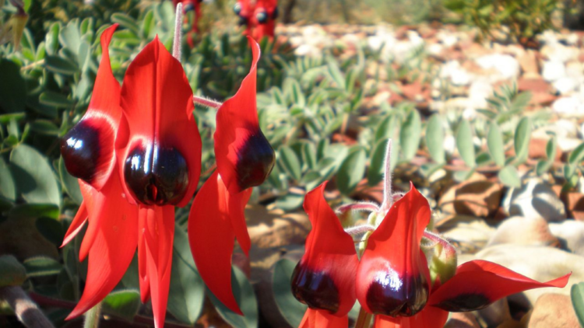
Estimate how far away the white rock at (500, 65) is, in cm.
132.1
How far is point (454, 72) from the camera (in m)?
1.260
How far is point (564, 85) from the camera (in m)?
1.144
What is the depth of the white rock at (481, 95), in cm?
110.2
